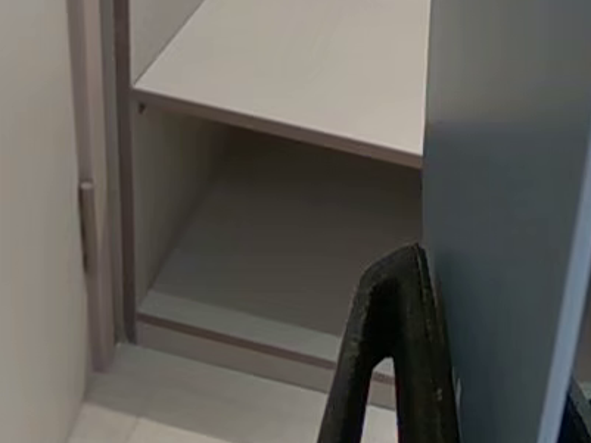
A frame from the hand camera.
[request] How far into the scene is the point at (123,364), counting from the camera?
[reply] Somewhere near 1.25 meters.
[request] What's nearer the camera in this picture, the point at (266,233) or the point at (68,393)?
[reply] That would be the point at (68,393).
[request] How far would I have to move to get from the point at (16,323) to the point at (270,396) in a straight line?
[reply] It's about 0.41 meters.
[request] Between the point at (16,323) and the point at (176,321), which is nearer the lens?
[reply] The point at (16,323) is closest.
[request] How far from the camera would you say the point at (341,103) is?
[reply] Its depth is about 1.10 meters.
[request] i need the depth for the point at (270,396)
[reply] Approximately 1.24 meters.
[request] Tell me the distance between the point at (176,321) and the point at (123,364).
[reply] Just about 0.09 meters.
